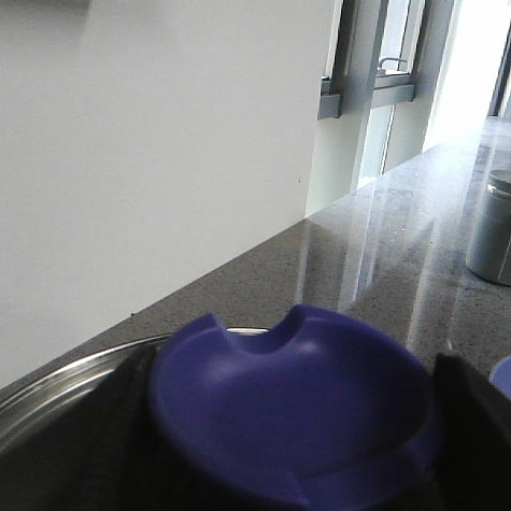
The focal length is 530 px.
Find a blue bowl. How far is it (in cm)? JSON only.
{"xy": [311, 414], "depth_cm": 10.2}
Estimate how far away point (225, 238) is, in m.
0.588
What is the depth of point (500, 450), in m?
0.080
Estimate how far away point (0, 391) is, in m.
0.370
